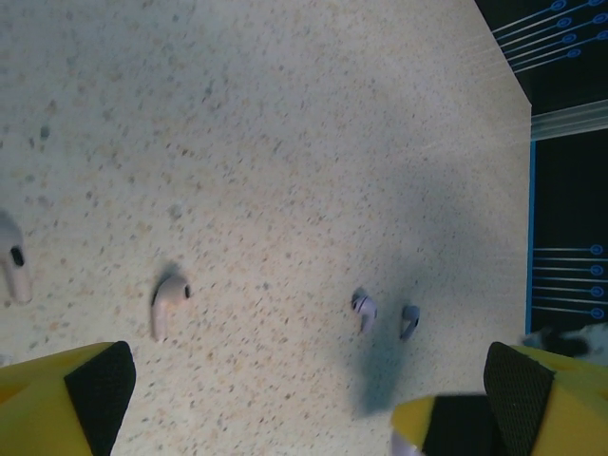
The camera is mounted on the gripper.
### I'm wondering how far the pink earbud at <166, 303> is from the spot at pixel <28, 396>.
111 mm.

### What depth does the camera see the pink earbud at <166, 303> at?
178 mm.

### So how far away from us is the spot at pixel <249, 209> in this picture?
222 mm.

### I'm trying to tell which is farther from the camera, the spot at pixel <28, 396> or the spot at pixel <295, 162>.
The spot at pixel <295, 162>.

